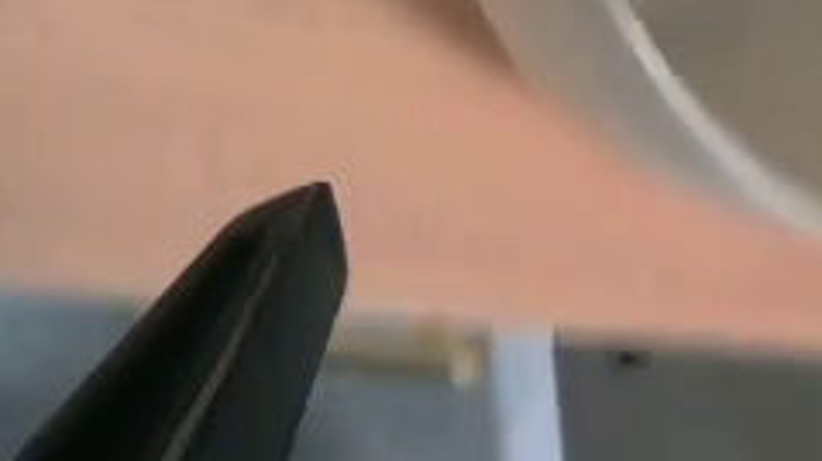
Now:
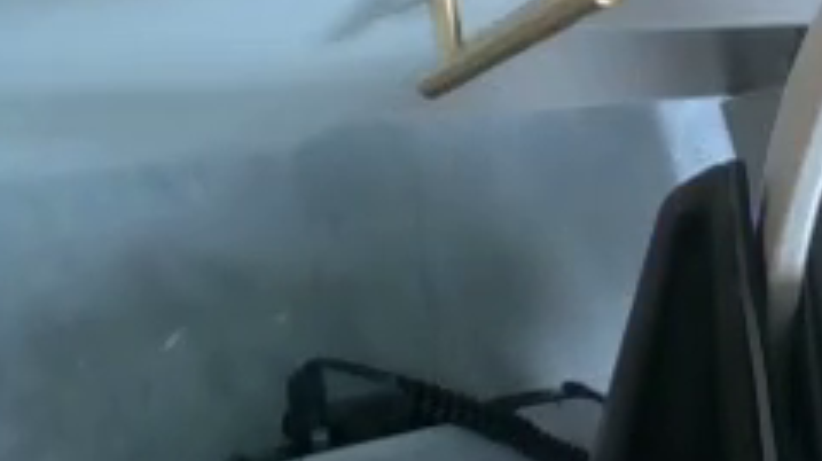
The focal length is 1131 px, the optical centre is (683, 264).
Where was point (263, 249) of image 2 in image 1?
[34, 397]
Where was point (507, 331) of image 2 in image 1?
out of view
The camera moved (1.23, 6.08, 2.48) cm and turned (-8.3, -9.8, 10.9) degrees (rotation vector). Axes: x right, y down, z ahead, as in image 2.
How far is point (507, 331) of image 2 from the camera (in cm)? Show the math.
Match in image 1: out of view, so can't triangulate
Depth by eye: about 101.7 cm
